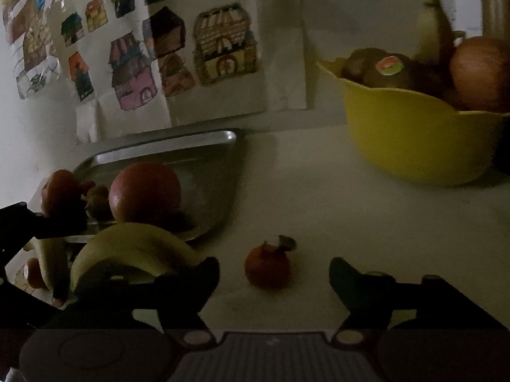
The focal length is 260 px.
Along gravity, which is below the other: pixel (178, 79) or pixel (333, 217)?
Pixel (333, 217)

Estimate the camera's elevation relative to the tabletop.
Approximately 15.4 cm

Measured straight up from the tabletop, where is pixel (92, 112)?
Approximately 9.7 cm

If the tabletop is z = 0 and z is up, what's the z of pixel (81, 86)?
Approximately 14.6 cm

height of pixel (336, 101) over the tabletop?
Approximately 3.2 cm

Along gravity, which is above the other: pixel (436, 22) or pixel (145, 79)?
Pixel (436, 22)

